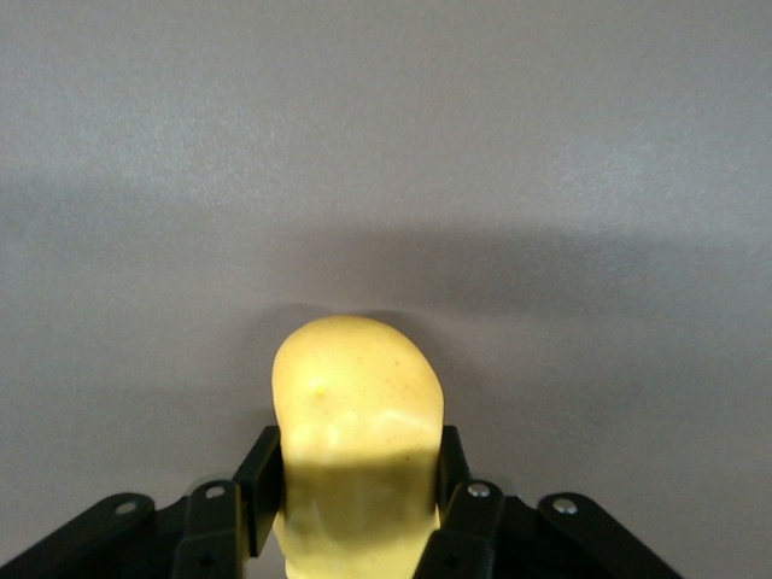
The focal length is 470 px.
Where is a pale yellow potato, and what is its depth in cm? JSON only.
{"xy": [357, 395], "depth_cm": 13.1}
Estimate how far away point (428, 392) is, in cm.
14.0
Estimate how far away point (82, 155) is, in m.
0.159
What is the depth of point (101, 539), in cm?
9.8
